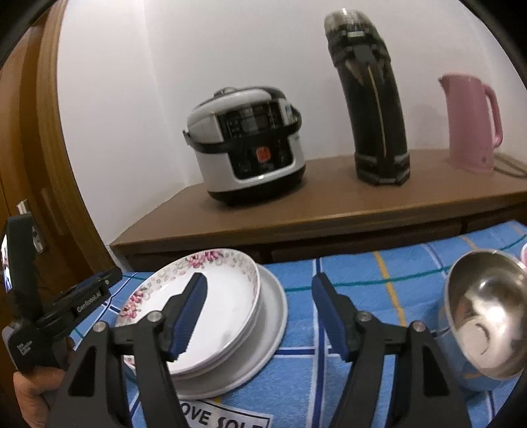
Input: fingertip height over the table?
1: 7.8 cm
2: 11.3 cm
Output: 1
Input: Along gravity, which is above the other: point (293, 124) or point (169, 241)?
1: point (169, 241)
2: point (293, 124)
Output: 2
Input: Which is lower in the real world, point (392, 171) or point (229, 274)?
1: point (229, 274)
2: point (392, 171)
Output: 1
